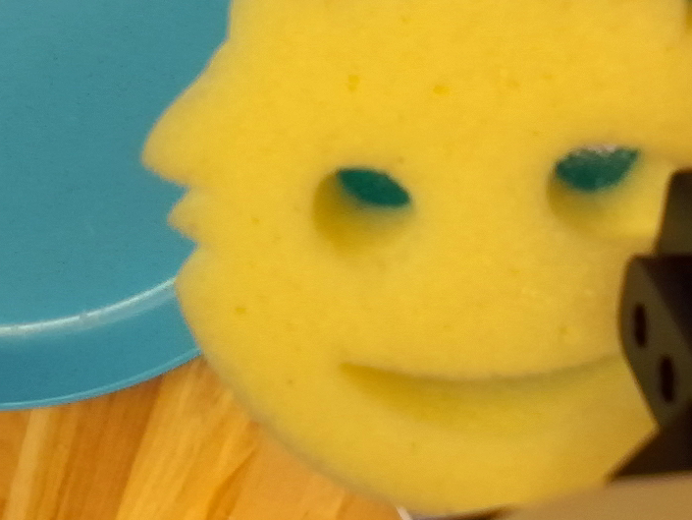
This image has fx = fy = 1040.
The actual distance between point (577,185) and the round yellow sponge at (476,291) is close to 2.3 centimeters.
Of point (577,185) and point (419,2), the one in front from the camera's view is point (419,2).
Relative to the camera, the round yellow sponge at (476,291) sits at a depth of 15.9 centimeters.
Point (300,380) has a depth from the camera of 16.9 centimeters.
